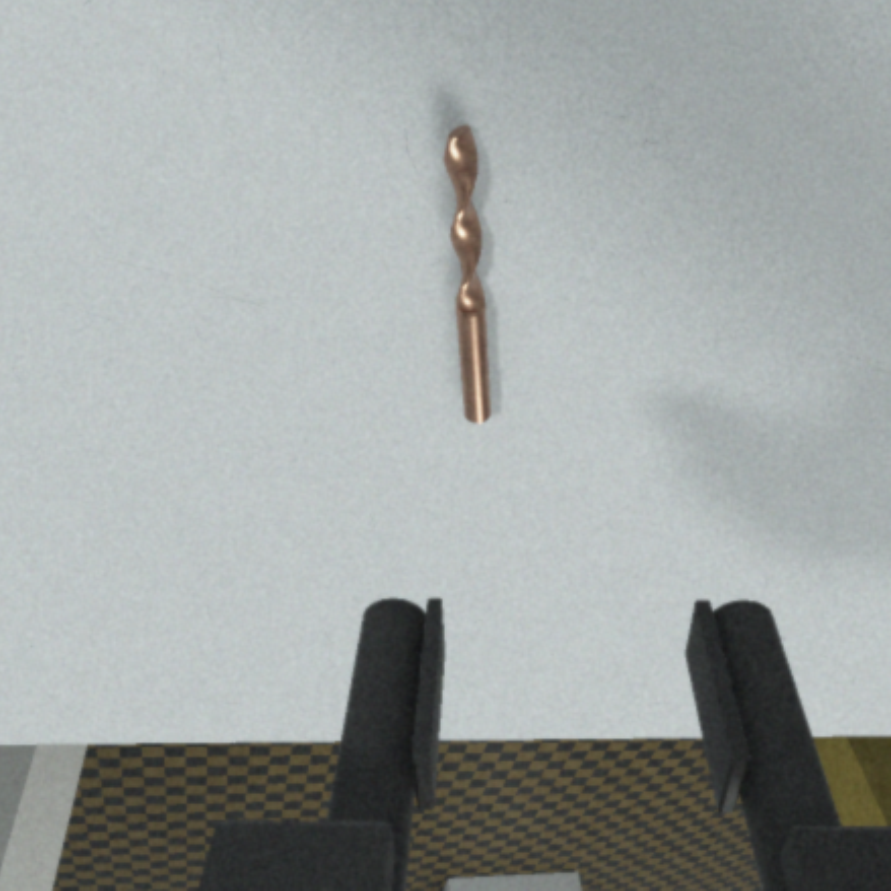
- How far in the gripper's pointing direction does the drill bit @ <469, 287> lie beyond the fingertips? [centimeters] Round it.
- 12 centimeters
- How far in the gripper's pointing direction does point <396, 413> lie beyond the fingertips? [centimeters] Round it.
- 13 centimeters
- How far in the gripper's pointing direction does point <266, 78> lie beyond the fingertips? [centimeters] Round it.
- 12 centimeters
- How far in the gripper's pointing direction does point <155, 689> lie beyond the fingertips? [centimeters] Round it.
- 13 centimeters
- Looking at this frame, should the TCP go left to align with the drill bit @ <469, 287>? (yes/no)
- yes
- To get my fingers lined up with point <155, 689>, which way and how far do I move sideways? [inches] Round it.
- left by 6 inches
